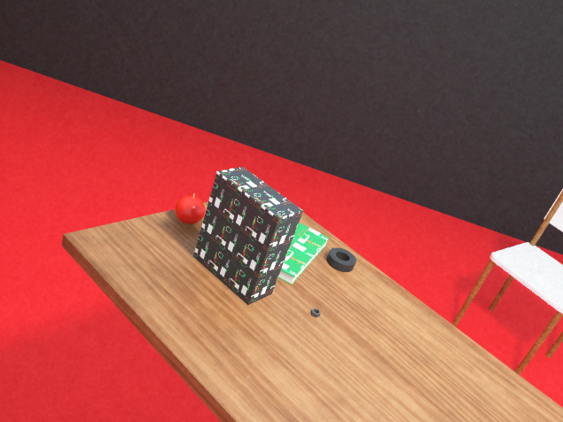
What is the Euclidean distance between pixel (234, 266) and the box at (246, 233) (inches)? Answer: 2.9 in
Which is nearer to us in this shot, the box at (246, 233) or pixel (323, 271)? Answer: The box at (246, 233)
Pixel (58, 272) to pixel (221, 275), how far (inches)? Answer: 59.7 in
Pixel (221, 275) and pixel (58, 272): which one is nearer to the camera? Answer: Pixel (221, 275)
